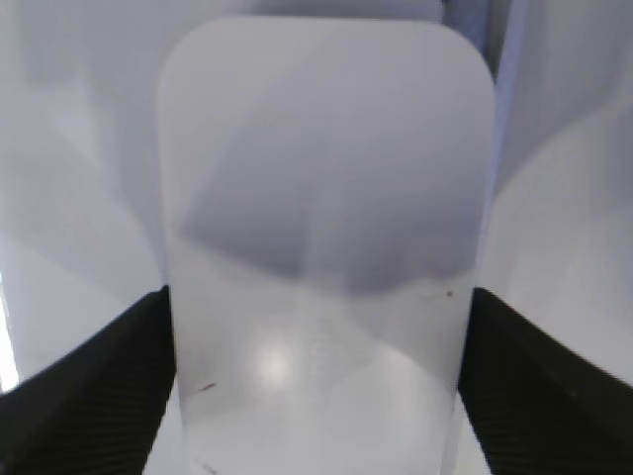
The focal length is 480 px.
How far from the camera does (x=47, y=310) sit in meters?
0.130

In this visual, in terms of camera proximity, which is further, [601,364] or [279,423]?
[601,364]

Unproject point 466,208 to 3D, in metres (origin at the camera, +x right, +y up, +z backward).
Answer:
(0.028, 0.002, -0.093)

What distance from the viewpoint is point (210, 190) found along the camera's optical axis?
90mm

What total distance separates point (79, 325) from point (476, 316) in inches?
4.05

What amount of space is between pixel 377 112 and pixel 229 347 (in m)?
0.056

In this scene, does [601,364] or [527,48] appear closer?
[527,48]

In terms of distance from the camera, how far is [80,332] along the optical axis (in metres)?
0.133

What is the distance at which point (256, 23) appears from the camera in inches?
3.26

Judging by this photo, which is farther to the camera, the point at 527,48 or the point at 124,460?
the point at 527,48

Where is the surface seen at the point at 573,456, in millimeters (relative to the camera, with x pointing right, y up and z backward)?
(37, -35, -71)

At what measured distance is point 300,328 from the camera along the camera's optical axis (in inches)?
3.96

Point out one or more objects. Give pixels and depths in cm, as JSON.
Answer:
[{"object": "eraser", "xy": [326, 218], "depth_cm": 9.2}]

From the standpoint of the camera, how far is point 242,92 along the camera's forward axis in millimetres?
85

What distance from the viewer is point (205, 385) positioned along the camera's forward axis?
10.5 centimetres

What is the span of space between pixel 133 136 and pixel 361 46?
5.9cm

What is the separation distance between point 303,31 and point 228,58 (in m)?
0.014

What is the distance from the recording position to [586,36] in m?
0.119
